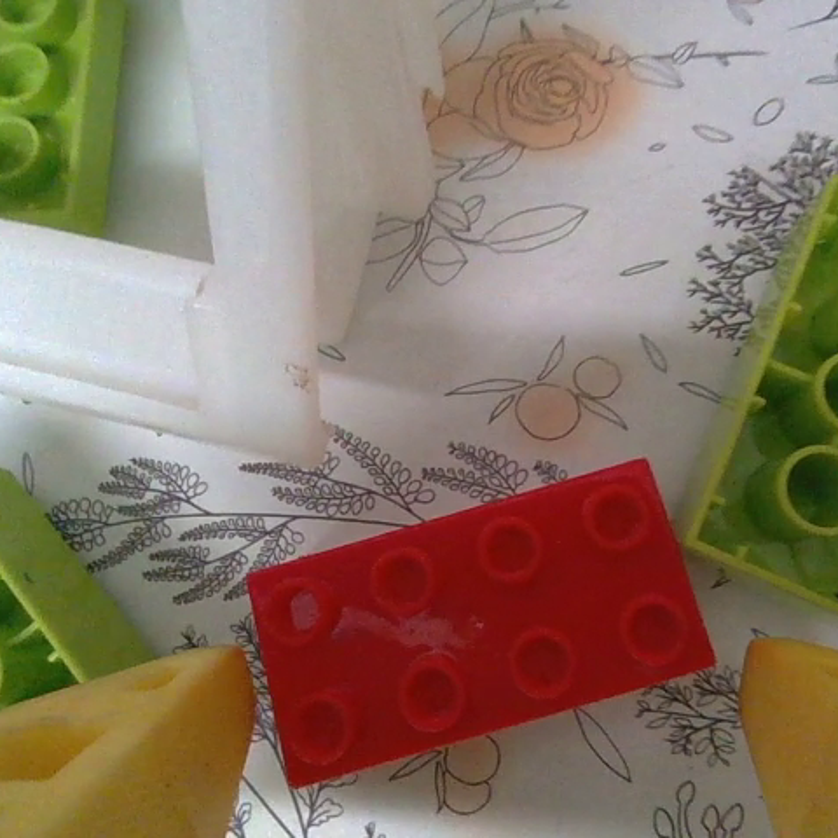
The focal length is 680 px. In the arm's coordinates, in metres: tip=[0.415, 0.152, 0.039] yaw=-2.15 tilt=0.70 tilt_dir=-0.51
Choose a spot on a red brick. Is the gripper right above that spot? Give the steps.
Red brick: at (493, 611)
Where the gripper would land: (497, 678)
Gap right in the image ≈ 0.000 m
Gap up in the image ≈ 0.009 m
Image right, in the arm's axes = (cos(yaw), sin(yaw)) = (cos(-2.15), sin(-2.15)) = (-0.547, -0.837)
Image up, in the arm's axes = (-sin(yaw), cos(yaw)) = (0.837, -0.547)
Move = gap right × image right + gap up × image up = 0.000 × (-0.547, -0.837) + 0.009 × (0.837, -0.547) = (0.008, -0.005) m
Target = tip + move = (0.415, 0.152) + (0.008, -0.005) = (0.423, 0.147) m
Length of the move = √(0.008² + (-0.005)²) = 0.009 m
Lined up (within 0.02 m)? 0.009 < 0.02, so yes
